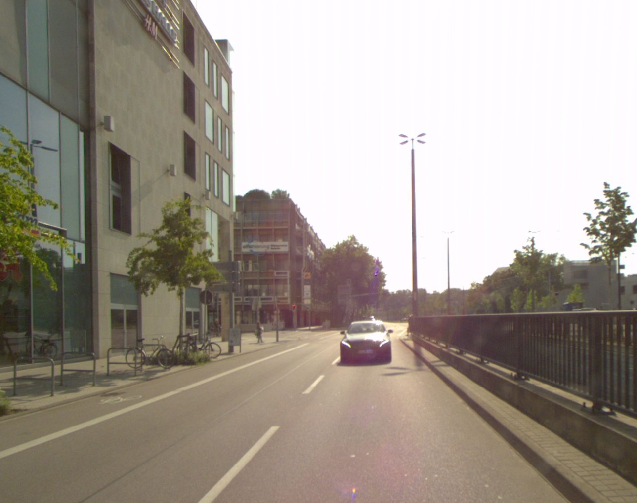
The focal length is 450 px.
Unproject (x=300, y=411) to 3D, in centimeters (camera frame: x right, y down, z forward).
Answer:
(-28, 294, 802)

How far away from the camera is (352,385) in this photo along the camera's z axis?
421 inches

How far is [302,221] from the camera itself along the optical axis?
81763 mm

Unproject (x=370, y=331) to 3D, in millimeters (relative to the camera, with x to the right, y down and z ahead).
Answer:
(2259, 3344, 18334)

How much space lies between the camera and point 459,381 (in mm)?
9383

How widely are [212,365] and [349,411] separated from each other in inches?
455

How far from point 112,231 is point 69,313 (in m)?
73.6

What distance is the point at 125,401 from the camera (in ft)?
33.7

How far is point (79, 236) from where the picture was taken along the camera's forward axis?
735 inches

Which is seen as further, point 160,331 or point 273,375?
point 160,331

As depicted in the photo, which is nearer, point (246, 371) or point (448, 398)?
point (448, 398)

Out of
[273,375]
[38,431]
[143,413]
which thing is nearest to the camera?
[38,431]

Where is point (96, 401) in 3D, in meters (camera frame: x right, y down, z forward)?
(-5.10, 3.54, 10.83)

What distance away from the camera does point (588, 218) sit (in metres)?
17.5

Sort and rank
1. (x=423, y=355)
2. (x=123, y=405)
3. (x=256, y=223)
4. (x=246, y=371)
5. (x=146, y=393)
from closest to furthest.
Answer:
(x=123, y=405)
(x=146, y=393)
(x=246, y=371)
(x=423, y=355)
(x=256, y=223)

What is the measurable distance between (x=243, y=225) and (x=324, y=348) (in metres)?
51.9

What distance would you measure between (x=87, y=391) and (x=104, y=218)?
404 inches

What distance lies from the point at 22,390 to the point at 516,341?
12.2 meters

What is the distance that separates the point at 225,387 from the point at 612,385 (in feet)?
31.5

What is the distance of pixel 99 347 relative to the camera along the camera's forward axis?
1869 centimetres

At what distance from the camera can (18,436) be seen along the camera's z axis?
24.7ft

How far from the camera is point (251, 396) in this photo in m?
10.2

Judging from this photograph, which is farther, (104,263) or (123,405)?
(104,263)
